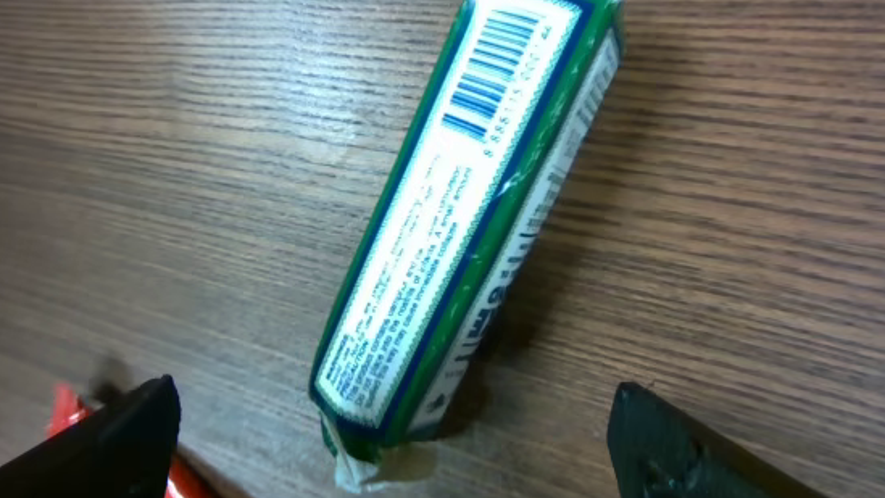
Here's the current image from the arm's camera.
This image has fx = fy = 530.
Q1. Is the teal packet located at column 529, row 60 still farther away than 5 centimetres along the line the tool tip is pointing? Return a boolean.
A1. False

Q2. For the fingers to point straight at the teal packet, how much horizontal and vertical travel is needed?
A2. Right: 2.3 centimetres, up: 5.8 centimetres

